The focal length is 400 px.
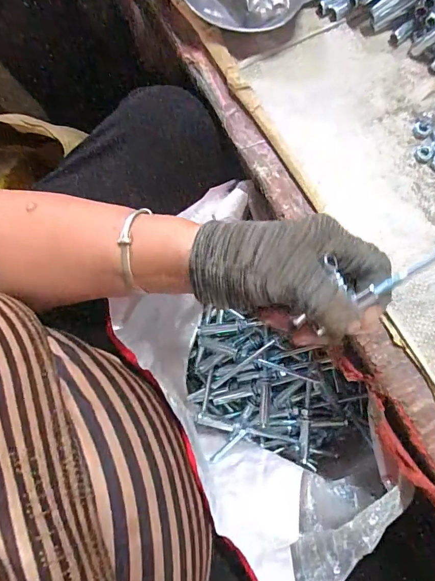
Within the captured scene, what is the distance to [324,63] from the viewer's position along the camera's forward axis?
1.146ft

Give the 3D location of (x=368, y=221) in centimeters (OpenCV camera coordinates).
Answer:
(12.9, -5.8, 31.5)

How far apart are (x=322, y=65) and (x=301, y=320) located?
24.9 cm

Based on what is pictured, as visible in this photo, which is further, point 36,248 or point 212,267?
point 36,248

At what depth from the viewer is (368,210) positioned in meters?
0.32

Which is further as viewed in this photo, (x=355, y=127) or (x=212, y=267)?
(x=355, y=127)

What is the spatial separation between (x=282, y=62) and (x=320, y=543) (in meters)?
0.43

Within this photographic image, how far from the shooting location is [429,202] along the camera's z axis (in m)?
0.32

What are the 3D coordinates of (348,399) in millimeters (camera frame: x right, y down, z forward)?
(160, 124, 464)

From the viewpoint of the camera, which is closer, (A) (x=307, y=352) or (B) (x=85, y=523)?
(B) (x=85, y=523)

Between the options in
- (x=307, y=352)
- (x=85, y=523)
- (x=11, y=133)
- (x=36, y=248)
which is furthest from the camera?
(x=11, y=133)

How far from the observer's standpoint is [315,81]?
0.35 m

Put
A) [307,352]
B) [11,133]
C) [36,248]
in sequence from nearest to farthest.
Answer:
[36,248] → [307,352] → [11,133]

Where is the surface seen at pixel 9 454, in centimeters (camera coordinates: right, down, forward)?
(-9.8, 7.9, 22.2)

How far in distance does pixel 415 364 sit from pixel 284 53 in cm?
30.0

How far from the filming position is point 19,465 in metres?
0.22

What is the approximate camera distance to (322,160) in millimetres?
334

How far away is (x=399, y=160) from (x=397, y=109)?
50 millimetres

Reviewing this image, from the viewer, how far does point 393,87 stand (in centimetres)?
33.5

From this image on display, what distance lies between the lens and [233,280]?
251 millimetres

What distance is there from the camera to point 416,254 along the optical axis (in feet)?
1.00

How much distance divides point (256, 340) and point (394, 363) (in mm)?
200

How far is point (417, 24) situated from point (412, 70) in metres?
0.04
